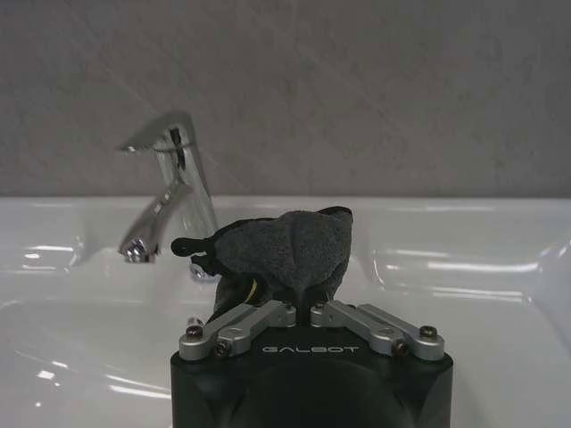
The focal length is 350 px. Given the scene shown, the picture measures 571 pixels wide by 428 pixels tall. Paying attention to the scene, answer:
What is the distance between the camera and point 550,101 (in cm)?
32.0

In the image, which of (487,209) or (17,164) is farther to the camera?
(17,164)

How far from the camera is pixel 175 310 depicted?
0.39 m

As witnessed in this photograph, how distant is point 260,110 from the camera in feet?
1.20

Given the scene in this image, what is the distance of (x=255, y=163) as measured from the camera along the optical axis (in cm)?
40.0

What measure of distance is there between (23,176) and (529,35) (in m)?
0.59

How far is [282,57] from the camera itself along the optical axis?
1.089ft

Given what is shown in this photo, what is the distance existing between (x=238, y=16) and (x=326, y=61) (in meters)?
0.09

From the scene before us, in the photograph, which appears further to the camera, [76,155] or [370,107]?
[76,155]

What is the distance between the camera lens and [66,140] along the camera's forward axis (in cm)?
42.7

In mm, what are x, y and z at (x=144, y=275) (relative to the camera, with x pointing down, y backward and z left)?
(71, -416, 163)

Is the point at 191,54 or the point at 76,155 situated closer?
the point at 191,54

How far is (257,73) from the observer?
344mm

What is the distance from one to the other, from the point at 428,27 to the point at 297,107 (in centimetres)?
13.6

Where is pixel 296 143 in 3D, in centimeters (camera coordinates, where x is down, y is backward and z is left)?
(-7.9, -37.9, -1.6)

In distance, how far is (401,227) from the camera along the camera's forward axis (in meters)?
0.39

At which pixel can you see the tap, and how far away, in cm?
(171, 182), 31.8 cm

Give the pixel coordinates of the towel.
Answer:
(284, 249)

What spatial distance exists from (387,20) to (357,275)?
0.25m
